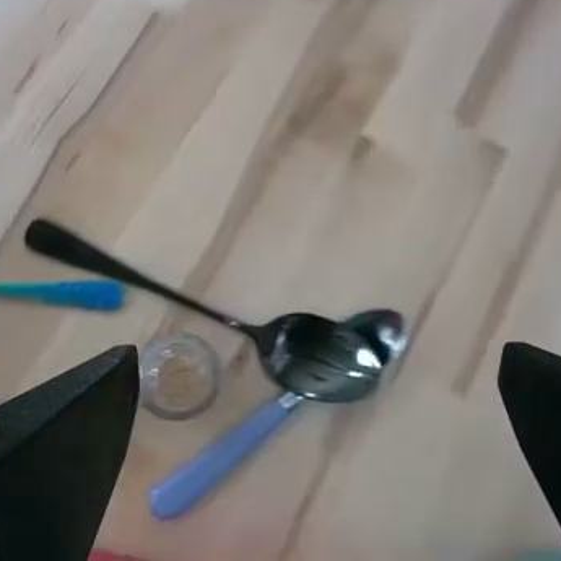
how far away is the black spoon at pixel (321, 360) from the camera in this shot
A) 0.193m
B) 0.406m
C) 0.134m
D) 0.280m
D) 0.280m
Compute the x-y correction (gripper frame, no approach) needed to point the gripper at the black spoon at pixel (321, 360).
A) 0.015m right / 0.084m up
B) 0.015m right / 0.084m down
B) 0.015m right / 0.084m down
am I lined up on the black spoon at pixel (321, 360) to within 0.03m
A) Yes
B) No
B) No
